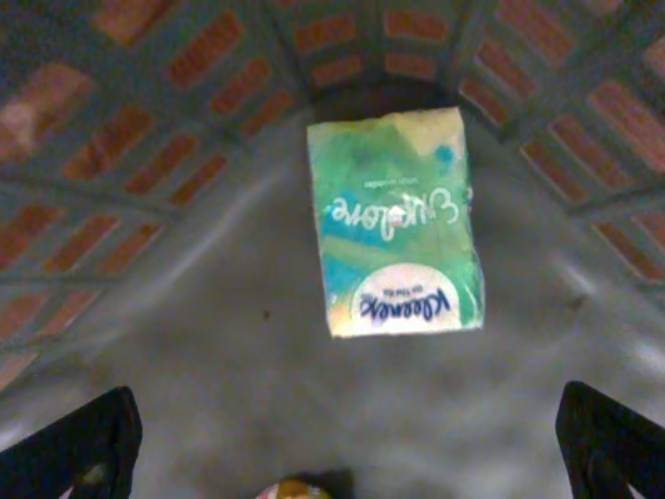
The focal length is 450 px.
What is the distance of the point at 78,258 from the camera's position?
0.154 m

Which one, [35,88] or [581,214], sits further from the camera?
[581,214]

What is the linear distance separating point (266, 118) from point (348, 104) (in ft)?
0.106

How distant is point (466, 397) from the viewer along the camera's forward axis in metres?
0.172

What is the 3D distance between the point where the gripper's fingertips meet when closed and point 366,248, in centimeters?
6.4

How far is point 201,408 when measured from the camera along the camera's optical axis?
0.191 meters

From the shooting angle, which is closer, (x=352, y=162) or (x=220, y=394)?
(x=352, y=162)

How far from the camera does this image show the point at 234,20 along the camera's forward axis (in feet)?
0.380

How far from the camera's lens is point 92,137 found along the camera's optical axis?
4.56 inches

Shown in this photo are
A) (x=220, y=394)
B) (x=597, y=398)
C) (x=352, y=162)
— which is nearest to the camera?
(x=597, y=398)

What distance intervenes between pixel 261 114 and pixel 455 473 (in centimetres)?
15.5

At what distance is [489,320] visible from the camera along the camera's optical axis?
0.170m

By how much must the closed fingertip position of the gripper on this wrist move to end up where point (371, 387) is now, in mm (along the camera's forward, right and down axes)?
(83, 13, 21)

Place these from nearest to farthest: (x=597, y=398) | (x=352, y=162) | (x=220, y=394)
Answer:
(x=597, y=398) < (x=352, y=162) < (x=220, y=394)

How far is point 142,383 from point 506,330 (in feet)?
0.502

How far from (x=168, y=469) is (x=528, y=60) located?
203 mm

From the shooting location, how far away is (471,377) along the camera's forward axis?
0.562 ft

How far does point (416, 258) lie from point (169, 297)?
0.110m

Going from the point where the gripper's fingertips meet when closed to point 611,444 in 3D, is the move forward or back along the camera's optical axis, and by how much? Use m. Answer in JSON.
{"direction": "back", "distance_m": 0.024}

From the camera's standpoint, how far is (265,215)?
19.0 cm

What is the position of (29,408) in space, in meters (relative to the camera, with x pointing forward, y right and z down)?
(0.202, -0.134, 0.070)

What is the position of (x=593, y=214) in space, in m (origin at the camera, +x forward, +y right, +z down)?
(0.144, 0.086, -0.012)

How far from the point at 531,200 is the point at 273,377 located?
0.123m

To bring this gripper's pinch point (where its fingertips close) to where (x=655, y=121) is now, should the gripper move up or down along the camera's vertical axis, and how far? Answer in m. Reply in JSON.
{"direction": "up", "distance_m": 0.062}

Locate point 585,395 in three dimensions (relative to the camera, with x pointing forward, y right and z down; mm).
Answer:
(82, 48, 28)

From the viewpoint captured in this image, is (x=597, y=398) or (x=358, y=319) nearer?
(x=597, y=398)

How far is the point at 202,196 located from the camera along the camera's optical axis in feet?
0.595
